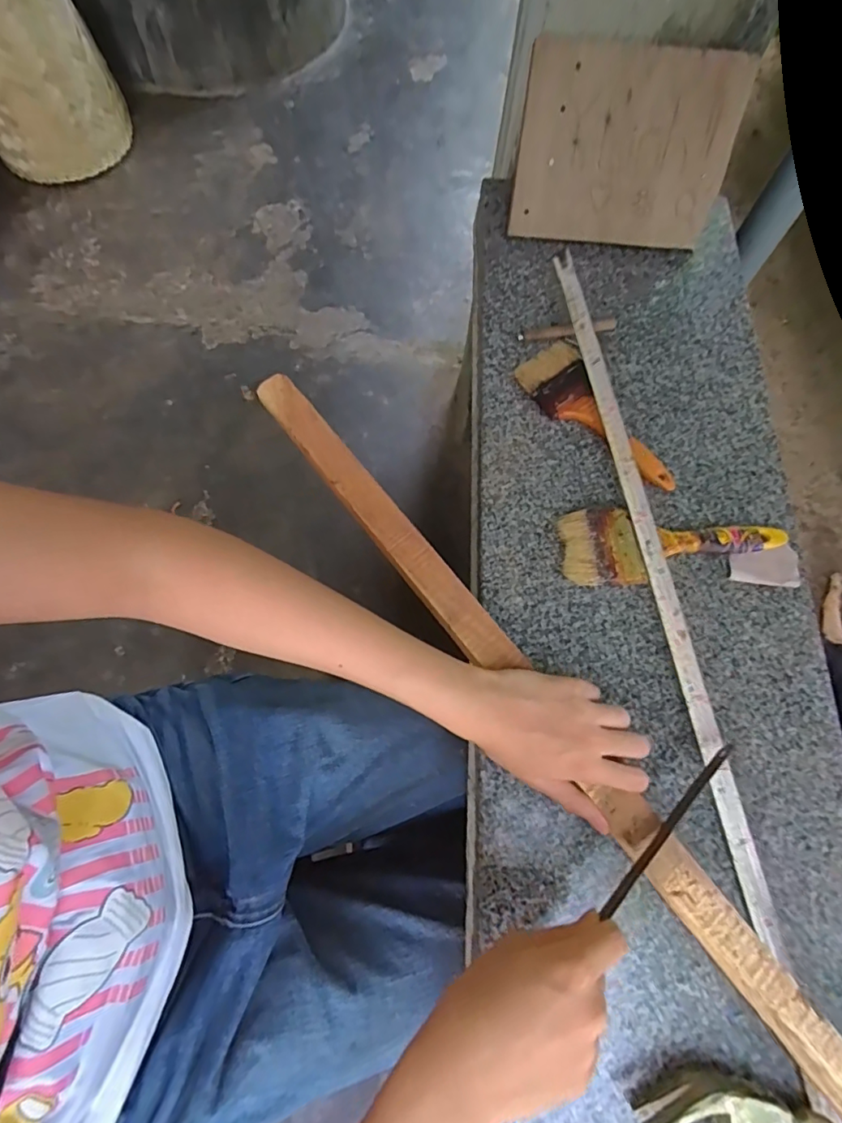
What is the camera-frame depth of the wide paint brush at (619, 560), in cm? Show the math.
Edges: (560, 544), (788, 544)
True span across the view: about 20.6 cm
Apparent span = 788 - 560 = 228 px
Focal length: about 510 px
Distance from the camera = focal length * true span / apparent span = 510 * 20.6 / 228 = 46.1 cm
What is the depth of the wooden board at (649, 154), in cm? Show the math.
Edges: (519, 135), (731, 155)
True span across the view: about 22.4 cm
Apparent span = sqrt((731 - 519)^2 + (155 - 135)^2) = 213 px
Distance from the camera = focal length * true span / apparent span = 510 * 22.4 / 213 = 53.6 cm
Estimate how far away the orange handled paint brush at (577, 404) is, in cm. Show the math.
Edges: (553, 342), (666, 492)
True span across the view: about 18.5 cm
Apparent span = sqrt((666 - 553)^2 + (492 - 342)^2) = 188 px
Distance from the camera = focal length * true span / apparent span = 510 * 18.5 / 188 = 50.2 cm
